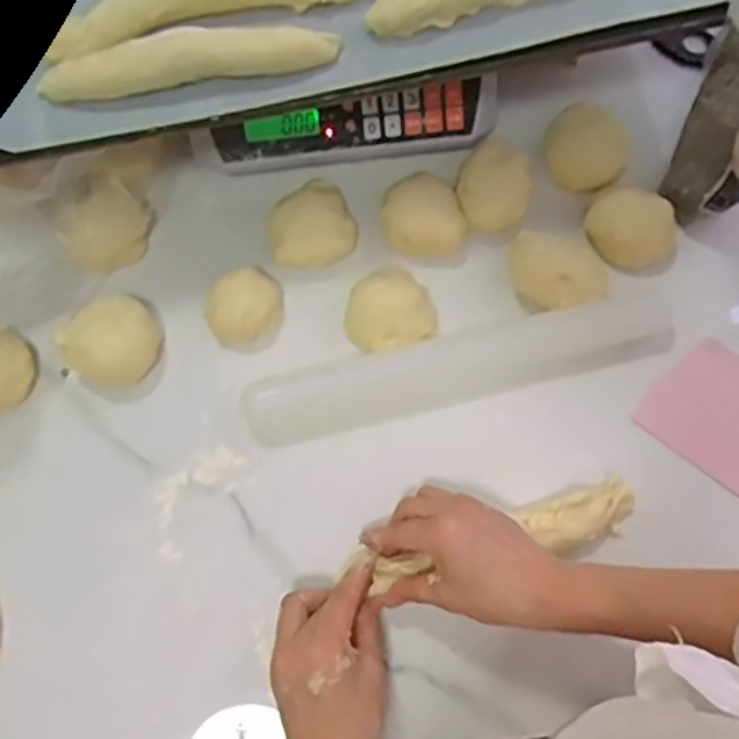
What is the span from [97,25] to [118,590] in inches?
15.05

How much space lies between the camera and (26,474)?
57.0 centimetres

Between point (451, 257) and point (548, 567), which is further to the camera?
point (451, 257)

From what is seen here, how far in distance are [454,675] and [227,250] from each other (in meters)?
0.354

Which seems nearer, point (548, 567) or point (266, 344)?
point (548, 567)

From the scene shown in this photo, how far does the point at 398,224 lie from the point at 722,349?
0.262 m

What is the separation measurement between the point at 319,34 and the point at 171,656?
436mm

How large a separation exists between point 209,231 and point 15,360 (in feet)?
0.567

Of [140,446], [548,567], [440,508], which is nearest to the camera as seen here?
[548,567]

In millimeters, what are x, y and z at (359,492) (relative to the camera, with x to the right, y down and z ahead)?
(-7, 90, 573)

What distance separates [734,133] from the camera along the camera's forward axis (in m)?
0.543

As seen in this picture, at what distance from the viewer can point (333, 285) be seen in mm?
603

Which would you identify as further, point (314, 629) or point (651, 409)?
point (651, 409)

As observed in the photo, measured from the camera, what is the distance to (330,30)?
1.768ft

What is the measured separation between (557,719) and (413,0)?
490 mm

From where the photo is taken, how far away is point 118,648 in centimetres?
54.1

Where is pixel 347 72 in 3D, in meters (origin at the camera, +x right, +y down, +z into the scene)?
(-0.015, -0.204, 0.538)

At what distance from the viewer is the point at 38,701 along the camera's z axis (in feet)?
1.721

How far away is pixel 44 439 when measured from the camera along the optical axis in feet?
1.880

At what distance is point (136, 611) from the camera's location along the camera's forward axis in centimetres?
54.7

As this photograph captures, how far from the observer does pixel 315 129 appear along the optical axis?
1.939ft

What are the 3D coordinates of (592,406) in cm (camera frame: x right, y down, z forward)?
(16.7, 2.8, 58.5)

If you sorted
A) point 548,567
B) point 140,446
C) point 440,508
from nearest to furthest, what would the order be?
point 548,567 < point 440,508 < point 140,446
